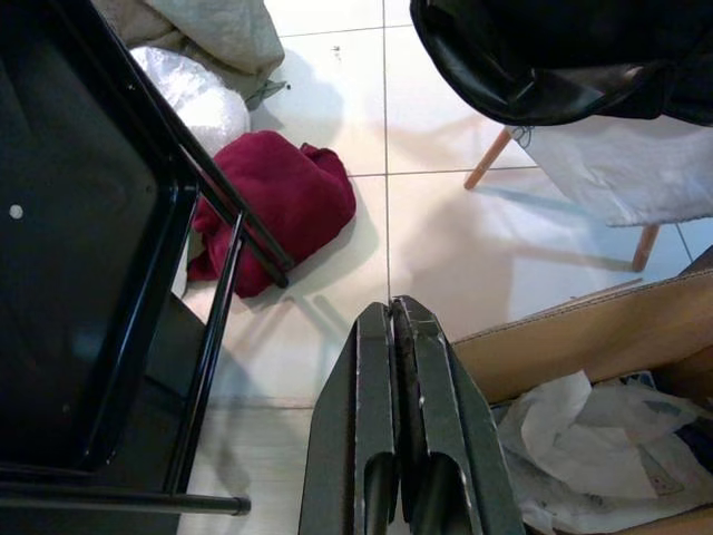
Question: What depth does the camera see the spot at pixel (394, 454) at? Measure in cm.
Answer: Approx. 6.6 cm

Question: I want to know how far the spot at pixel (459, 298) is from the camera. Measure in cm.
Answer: Approx. 83.7 cm

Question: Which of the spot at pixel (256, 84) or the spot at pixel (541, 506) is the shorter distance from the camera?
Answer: The spot at pixel (541, 506)

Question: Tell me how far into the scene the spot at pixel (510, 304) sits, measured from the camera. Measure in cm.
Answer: Approx. 82.2 cm

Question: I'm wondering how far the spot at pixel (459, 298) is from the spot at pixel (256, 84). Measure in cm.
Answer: Approx. 68.8 cm

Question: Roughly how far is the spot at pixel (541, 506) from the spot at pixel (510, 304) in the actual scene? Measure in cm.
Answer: Approx. 37.8 cm

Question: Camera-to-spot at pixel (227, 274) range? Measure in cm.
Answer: Approx. 63.2 cm

